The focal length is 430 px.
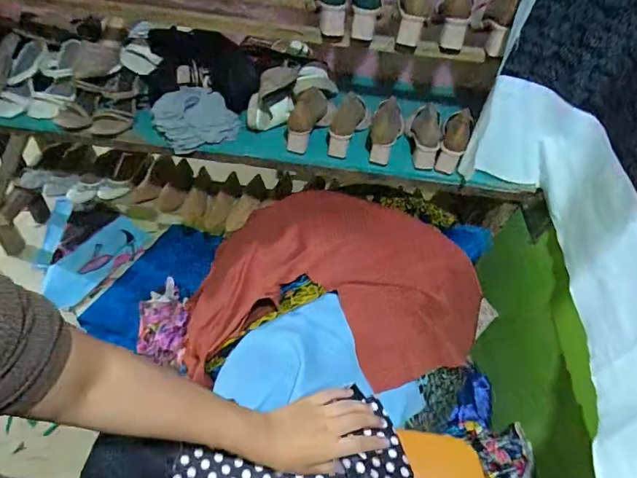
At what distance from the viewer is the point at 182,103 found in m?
1.043

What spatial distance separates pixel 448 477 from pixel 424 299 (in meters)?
0.366

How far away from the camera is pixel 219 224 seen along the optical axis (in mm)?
1457

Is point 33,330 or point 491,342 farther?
point 491,342

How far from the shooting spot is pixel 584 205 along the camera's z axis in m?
0.872

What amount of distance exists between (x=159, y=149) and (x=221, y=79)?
0.243 m

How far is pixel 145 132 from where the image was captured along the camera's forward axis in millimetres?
1025

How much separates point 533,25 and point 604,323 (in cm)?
58.8

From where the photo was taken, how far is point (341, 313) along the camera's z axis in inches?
30.28

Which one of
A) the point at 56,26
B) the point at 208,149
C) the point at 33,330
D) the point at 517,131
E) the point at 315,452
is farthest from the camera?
the point at 56,26

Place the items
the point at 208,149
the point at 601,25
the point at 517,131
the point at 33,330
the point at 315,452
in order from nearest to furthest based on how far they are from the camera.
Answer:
1. the point at 33,330
2. the point at 315,452
3. the point at 601,25
4. the point at 517,131
5. the point at 208,149

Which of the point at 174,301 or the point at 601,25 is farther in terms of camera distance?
the point at 174,301

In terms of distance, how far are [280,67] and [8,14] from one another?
2.646 ft

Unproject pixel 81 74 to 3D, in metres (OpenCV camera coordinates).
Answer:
(-0.583, -0.404, 1.048)

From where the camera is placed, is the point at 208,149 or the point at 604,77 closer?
the point at 604,77

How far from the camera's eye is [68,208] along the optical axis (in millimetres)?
1525

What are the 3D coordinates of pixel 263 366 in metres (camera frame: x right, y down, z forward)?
(-0.096, 0.221, 0.741)

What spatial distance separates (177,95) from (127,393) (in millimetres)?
860

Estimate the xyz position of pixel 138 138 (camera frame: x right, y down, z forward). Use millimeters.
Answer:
(-437, -244, 1037)

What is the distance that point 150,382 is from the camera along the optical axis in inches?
15.24

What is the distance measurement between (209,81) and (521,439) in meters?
1.173

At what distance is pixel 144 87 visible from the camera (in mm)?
1096

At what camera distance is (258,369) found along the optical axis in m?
0.740
